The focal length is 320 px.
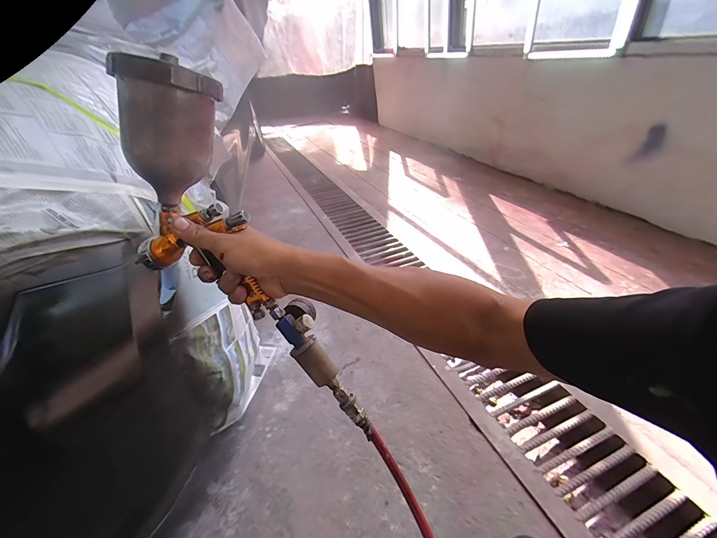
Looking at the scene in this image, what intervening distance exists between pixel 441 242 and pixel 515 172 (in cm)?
97.5

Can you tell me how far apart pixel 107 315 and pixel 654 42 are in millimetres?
2272

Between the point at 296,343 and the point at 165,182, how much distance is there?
9.41 inches

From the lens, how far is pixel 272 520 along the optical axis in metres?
0.688

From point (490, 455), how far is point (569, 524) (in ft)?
0.561

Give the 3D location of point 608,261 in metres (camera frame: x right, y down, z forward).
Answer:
(1.039, -0.029, 1.333)

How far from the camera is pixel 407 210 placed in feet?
6.062

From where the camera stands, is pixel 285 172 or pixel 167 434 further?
pixel 285 172

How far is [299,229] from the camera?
1.833 meters

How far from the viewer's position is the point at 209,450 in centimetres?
83.8

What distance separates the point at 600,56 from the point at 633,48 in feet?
0.839

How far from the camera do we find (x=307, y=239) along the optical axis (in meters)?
1.744

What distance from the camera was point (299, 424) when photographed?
2.788 feet

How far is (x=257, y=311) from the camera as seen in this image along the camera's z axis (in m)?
0.404

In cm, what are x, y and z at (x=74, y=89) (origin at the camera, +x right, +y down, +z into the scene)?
(-49.2, -31.0, 55.7)

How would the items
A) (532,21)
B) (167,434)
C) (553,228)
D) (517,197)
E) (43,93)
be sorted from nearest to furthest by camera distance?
(43,93) → (167,434) → (553,228) → (517,197) → (532,21)

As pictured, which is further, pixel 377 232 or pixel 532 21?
pixel 532 21

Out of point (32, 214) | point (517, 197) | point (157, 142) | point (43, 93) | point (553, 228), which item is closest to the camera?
point (157, 142)

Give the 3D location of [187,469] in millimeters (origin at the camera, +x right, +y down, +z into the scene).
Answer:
(-376, 441, 707)

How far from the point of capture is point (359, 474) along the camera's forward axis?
73.4cm

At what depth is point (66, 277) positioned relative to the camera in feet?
1.370

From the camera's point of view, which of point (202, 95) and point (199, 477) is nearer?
point (202, 95)

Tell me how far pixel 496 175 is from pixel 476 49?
976 mm
